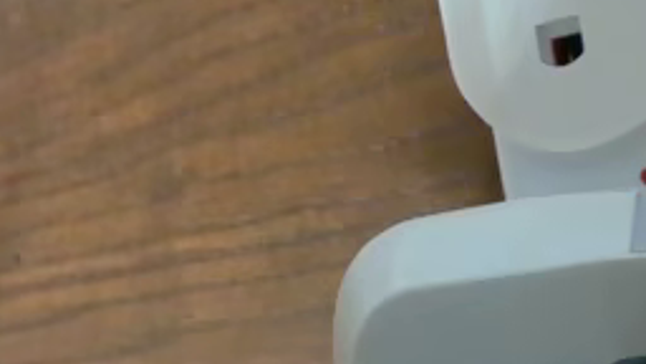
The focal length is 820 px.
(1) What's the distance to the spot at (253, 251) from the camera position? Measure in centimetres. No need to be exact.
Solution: It's roughly 17 centimetres from the lens.
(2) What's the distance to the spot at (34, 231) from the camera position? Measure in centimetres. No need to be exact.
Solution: It's roughly 20 centimetres from the lens.
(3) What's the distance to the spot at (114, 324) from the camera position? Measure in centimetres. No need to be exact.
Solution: It's roughly 19 centimetres from the lens.
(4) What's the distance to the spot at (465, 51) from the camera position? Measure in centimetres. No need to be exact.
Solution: It's roughly 11 centimetres from the lens.
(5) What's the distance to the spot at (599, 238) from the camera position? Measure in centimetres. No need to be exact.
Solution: It's roughly 8 centimetres from the lens.
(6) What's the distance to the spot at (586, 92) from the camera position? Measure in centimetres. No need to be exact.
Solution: It's roughly 10 centimetres from the lens.
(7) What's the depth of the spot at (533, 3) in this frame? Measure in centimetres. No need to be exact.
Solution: Somewhere near 11 centimetres.
